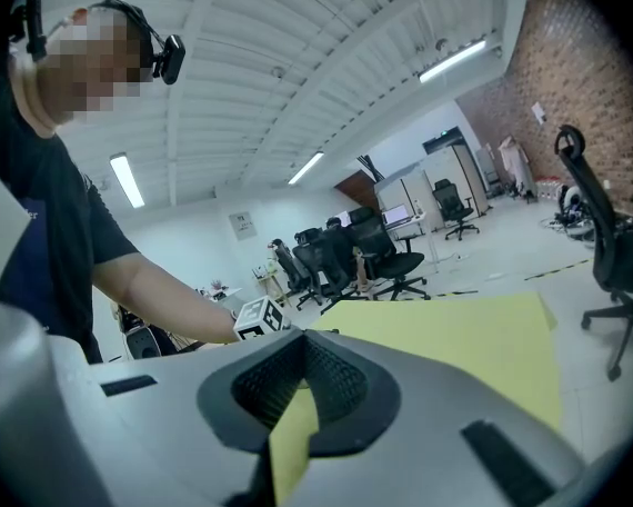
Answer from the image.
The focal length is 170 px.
[request] nearer the camera? the spot at (314, 129) or the spot at (228, 295)
Answer in JSON.
[reply] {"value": "spot at (228, 295)"}
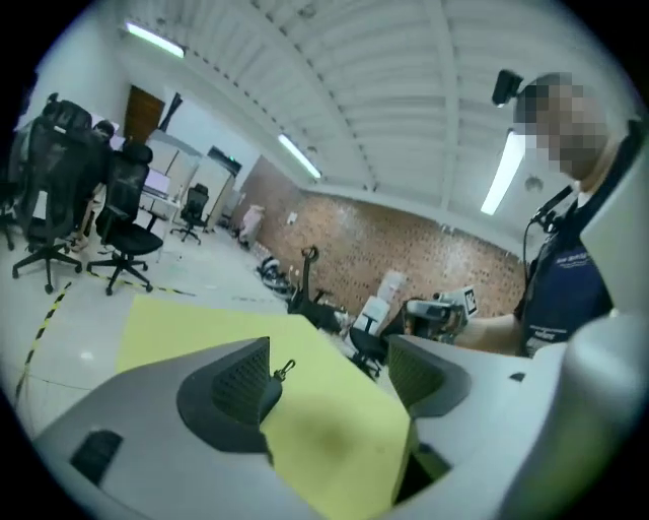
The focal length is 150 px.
[request] nearer the camera? the spot at (257, 305) or the spot at (375, 343)
Answer in JSON.
[reply] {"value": "spot at (375, 343)"}
